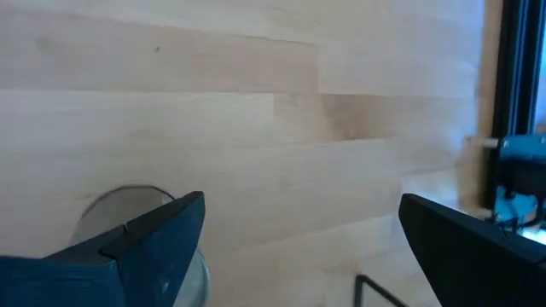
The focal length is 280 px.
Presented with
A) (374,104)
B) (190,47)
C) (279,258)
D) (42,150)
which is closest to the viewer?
(42,150)

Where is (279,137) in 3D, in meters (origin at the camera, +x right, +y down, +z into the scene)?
(0.004, -0.017, 0.257)

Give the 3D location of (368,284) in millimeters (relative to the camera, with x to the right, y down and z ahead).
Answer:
(108, 149, 320)

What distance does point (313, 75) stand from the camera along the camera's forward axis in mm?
266

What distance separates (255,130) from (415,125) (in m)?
0.212

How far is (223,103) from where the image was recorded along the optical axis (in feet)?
0.757

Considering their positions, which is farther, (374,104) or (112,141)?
(374,104)

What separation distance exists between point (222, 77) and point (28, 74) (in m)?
0.126

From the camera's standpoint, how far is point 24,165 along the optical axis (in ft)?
0.583

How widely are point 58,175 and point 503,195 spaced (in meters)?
0.538

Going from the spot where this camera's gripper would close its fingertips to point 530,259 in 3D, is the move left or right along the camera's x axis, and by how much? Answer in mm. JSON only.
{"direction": "right", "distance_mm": 45}

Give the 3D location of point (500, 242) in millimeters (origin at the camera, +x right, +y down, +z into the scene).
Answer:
(54, 21, 66)

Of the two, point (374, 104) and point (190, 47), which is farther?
point (374, 104)

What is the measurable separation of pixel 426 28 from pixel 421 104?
90mm

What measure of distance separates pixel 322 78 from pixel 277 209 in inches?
5.31

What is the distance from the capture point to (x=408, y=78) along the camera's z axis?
12.70 inches

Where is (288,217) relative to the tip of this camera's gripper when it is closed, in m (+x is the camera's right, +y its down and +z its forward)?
(0.003, 0.041, 0.163)

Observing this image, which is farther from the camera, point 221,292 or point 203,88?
point 221,292

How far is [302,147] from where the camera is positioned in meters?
0.270

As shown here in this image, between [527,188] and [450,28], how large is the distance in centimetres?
24.9

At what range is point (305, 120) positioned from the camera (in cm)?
26.8

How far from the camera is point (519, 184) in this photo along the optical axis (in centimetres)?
39.4

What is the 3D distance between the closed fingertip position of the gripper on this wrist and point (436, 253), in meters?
0.048

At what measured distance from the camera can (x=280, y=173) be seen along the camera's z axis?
0.262 metres

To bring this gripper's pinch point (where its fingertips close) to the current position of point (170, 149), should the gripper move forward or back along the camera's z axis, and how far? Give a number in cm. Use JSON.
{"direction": "forward", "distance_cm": 10.7}

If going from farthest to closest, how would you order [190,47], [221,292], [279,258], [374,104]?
[374,104], [279,258], [221,292], [190,47]

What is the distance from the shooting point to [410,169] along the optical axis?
0.343m
